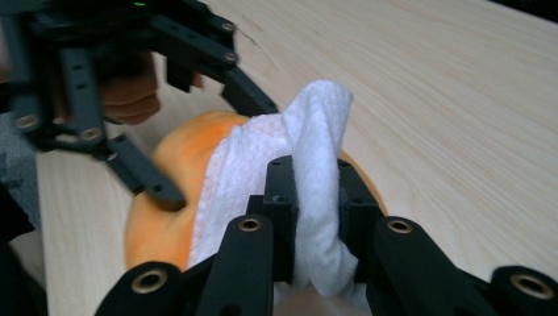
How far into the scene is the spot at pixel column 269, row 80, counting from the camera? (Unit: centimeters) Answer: It's 31.7 cm away.
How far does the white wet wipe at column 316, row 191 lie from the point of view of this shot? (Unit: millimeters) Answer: 81 mm or so.
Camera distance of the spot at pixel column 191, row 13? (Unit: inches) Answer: Depth: 6.7 in.
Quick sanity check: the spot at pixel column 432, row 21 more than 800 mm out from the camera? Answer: No.
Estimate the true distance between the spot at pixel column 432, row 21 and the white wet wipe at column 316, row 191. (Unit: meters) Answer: Around 0.413 m, point to point.
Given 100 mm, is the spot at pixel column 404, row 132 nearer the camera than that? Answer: No.
